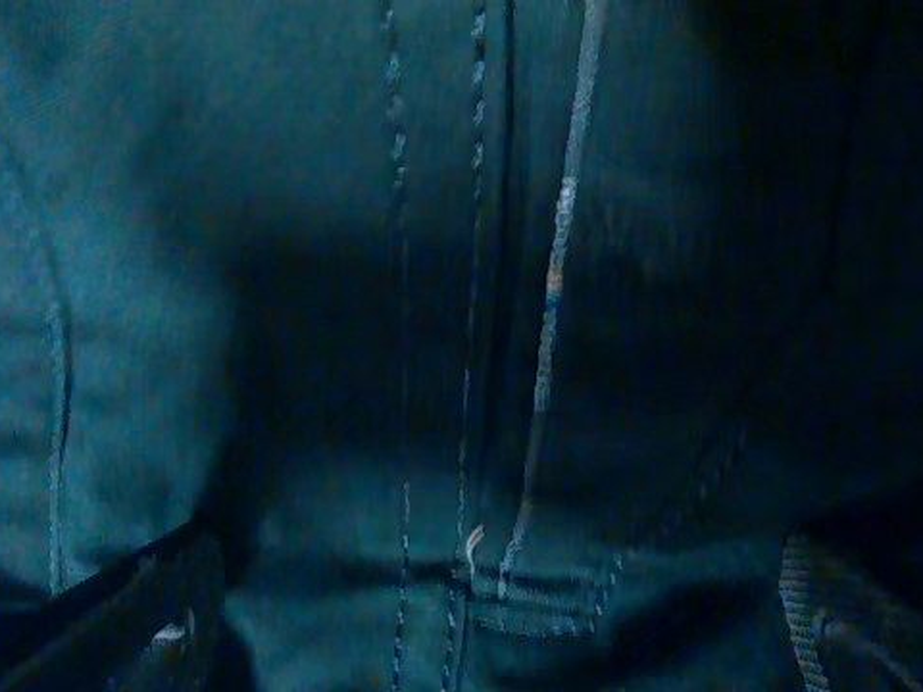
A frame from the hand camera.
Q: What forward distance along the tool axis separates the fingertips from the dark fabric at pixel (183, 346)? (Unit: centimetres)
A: Approximately 1.1 centimetres.
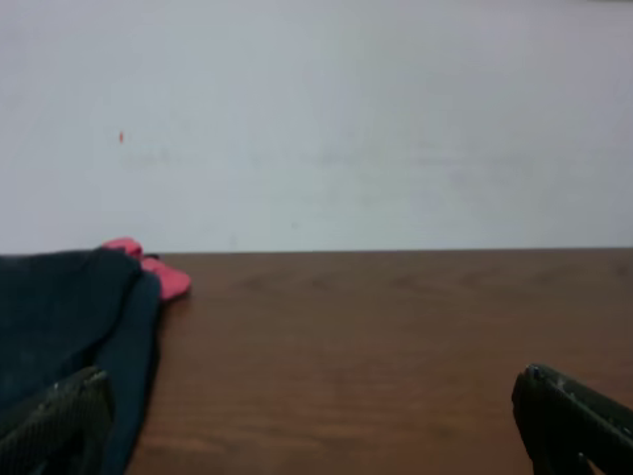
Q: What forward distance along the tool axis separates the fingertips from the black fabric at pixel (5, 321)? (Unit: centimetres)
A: Approximately 23.4 centimetres.
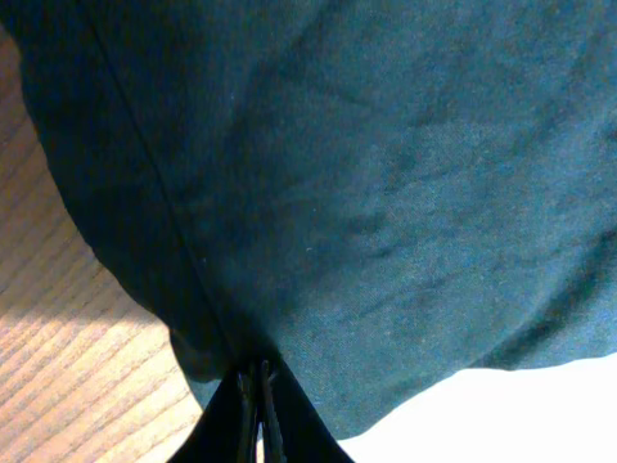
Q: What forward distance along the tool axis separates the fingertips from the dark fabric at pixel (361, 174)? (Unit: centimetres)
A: Approximately 1.7 centimetres.
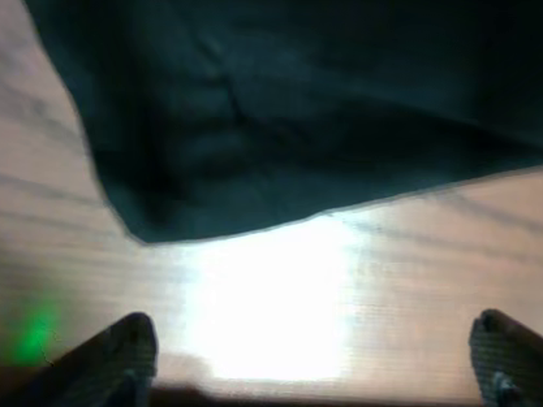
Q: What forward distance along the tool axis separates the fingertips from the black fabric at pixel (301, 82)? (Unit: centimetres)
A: Approximately 5.2 centimetres.
